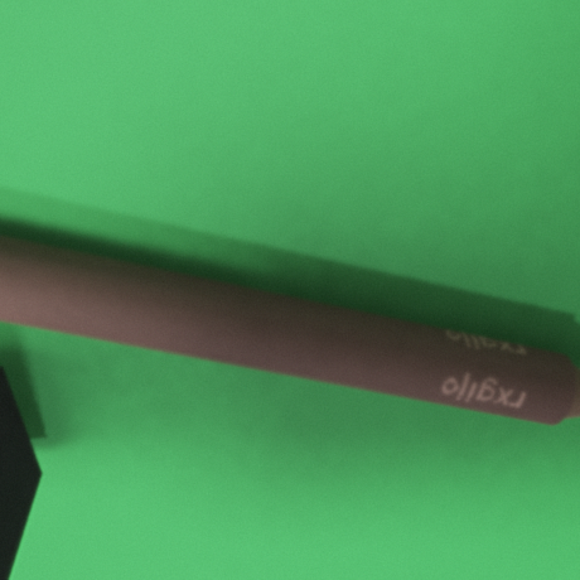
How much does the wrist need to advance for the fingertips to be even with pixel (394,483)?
0.5 cm
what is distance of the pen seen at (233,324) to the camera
9.3 cm
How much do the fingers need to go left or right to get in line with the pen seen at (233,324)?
left 2.0 cm
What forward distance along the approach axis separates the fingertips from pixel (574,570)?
0.7 cm
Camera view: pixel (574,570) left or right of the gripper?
right
